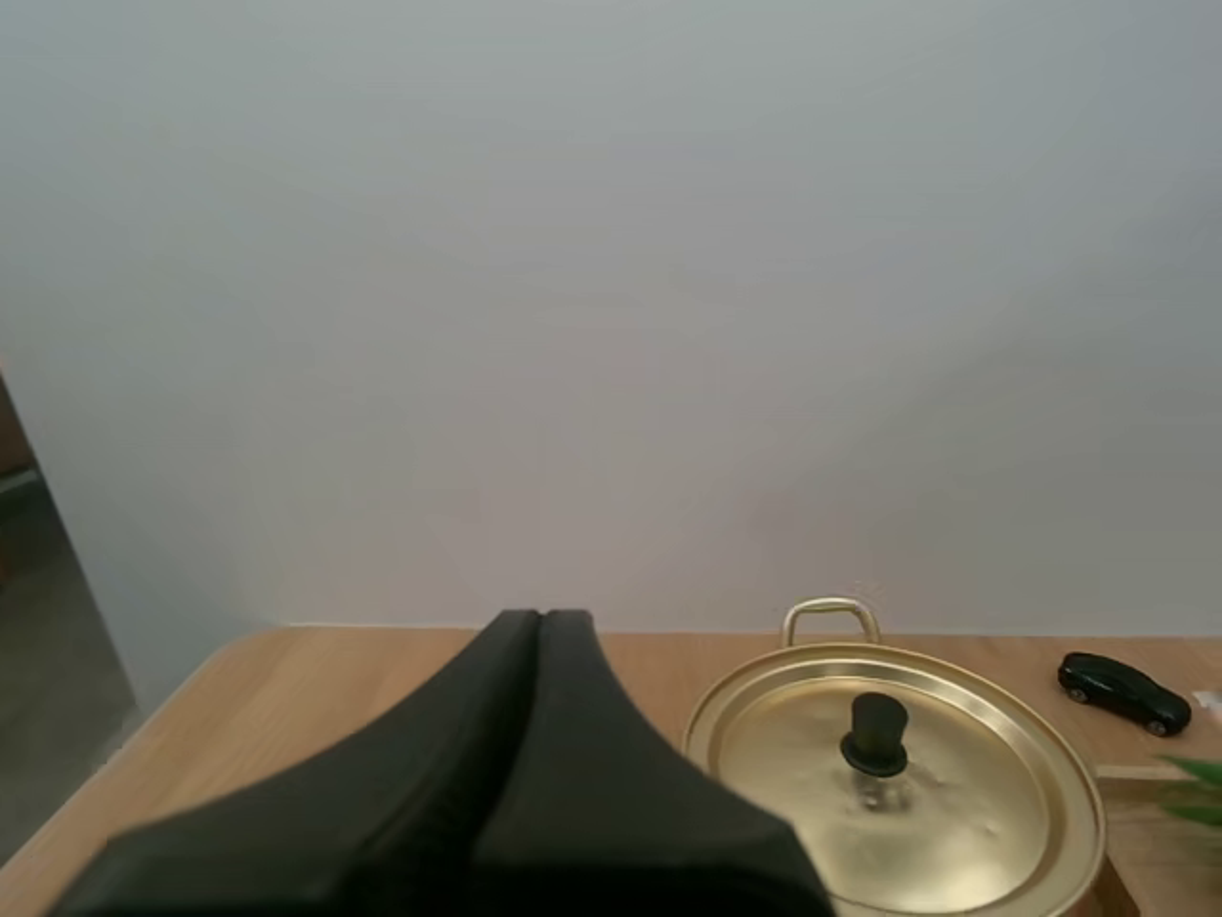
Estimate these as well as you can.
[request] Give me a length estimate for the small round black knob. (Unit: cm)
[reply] It comes to about 3.4 cm.
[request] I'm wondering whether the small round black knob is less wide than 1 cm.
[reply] no
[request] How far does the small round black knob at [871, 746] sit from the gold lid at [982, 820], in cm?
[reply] Best guess: 4.8 cm.
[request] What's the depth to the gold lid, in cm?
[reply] Estimated at 29.2 cm.
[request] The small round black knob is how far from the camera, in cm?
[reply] It's 31.2 cm away.
